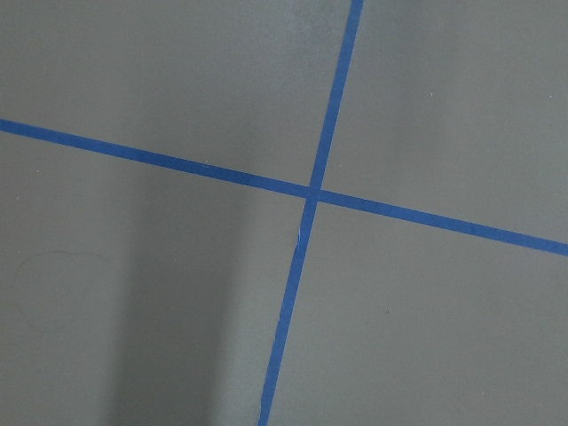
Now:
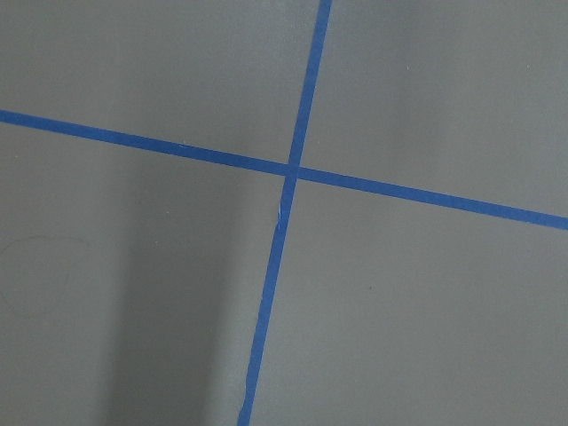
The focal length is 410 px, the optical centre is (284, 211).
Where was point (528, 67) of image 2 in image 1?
[550, 97]
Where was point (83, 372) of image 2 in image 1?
[98, 388]
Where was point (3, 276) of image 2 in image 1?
[20, 290]
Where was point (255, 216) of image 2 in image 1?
[274, 238]
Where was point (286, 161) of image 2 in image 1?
[307, 184]
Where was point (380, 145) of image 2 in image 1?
[401, 170]
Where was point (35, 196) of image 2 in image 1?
[55, 211]
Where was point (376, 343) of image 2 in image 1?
[391, 367]
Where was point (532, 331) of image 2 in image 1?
[545, 359]
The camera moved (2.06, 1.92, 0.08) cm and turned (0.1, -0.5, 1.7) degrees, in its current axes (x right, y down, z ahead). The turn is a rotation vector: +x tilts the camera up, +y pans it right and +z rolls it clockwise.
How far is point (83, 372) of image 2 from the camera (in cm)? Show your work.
In image 1: (98, 388)
Lens distortion: small
With the camera's turn undone = (98, 388) rotated by (-0.1, 0.5, -1.7) degrees = (107, 394)
Shift in x = 107 - 83 = 24 px
Pixels from centre = 107 - 284 = -177 px
Depth = (focal length * move right - pixels from centre * move ahead) / shift = (410 * 2.06 - (-177) * 0.08) / 24 = (844.6 - (-14.16)) / 24 = 858.76 / 24 = 35.8 cm
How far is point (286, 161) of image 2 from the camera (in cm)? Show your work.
In image 1: (307, 184)
Lens distortion: small
With the camera's turn undone = (307, 184) rotated by (-0.1, 0.5, -1.7) degrees = (310, 184)
Shift in x = 310 - 286 = 24 px
Pixels from centre = 310 - 284 = 26 px
Depth = (focal length * move right - pixels from centre * move ahead) / shift = (410 * 2.06 - 26 * 0.08) / 24 = (844.6 - 2.08) / 24 = 842.52 / 24 = 35.1 cm
